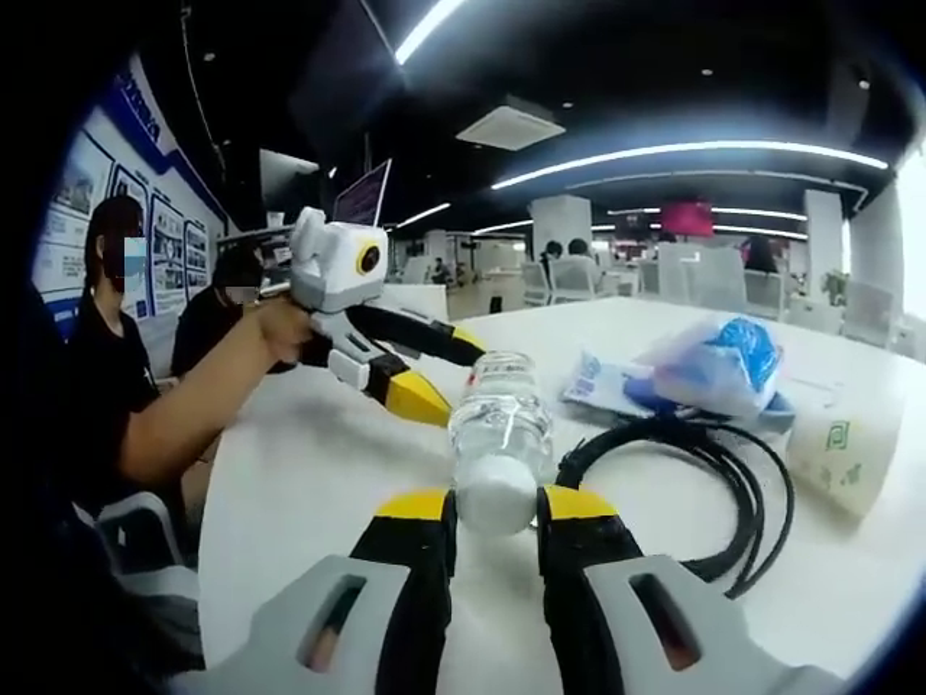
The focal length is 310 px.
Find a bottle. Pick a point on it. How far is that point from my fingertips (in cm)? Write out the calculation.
Where the fingertips would meet: pixel (519, 477), depth: about 12.8 cm
Bottle: pixel (499, 426), depth: about 14.0 cm
Forward = object depth - fingertip depth = 14.0 - 12.8 = 1.2 cm
Right of the fingertips: about -0.8 cm
Down from the fingertips: about -2.1 cm
Distance = sqrt(forward^2 + right^2 + down^2) = sqrt(1.2^2 + (-0.8)^2 + (-2.1)^2) = 2.5 cm
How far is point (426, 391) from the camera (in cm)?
19.3
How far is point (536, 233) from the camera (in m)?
5.112
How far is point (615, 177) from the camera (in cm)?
441.6
